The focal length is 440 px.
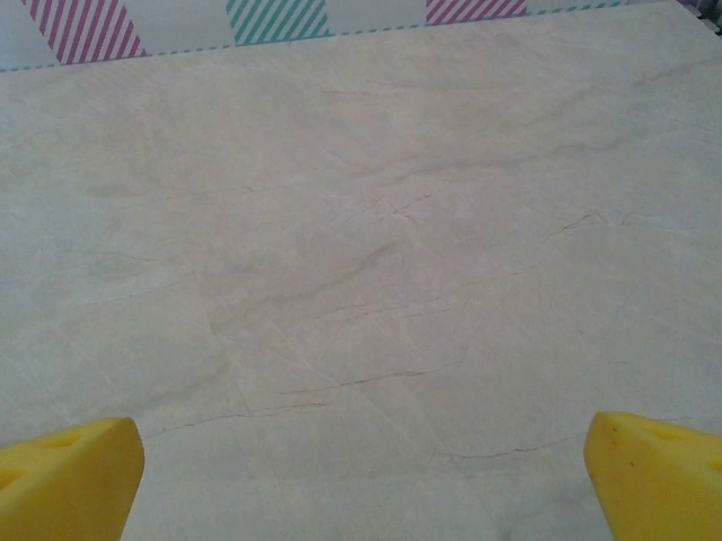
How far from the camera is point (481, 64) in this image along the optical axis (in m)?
0.323

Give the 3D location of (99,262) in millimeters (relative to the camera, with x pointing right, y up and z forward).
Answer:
(-135, 5, 233)

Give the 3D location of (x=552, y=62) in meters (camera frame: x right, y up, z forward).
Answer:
(0.141, 0.150, 0.315)

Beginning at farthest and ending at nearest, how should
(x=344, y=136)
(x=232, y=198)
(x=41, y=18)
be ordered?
(x=41, y=18), (x=344, y=136), (x=232, y=198)

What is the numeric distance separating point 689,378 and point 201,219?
0.774ft

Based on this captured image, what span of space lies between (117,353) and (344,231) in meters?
0.119

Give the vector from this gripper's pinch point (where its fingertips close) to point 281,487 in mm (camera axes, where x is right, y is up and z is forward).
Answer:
(-27, -40, 60)

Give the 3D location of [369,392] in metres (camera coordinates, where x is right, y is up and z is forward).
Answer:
(0.005, -0.047, 0.172)

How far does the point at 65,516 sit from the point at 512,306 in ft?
0.548

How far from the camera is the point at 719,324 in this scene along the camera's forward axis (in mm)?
175

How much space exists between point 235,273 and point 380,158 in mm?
111

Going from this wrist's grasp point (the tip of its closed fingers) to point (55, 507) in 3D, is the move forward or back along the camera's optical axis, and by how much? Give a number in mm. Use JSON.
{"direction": "back", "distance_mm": 23}

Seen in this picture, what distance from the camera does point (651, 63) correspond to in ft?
0.988

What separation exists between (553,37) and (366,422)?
1.078 feet

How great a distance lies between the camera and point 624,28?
1.103 ft

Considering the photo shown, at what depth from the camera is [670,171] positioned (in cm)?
23.2

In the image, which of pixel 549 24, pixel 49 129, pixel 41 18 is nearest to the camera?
pixel 49 129

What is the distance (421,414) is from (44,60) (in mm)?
470

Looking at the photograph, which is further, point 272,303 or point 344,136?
point 344,136

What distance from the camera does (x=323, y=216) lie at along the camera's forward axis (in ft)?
0.777

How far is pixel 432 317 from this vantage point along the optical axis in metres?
0.191

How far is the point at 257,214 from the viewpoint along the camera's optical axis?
0.243 m

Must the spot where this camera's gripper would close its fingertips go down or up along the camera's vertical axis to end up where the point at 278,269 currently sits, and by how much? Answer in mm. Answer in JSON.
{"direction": "up", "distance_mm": 36}

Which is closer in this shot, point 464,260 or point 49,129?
point 464,260

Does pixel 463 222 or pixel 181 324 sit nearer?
pixel 181 324

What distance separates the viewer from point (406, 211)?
234 millimetres

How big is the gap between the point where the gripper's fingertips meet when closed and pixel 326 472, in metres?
0.072
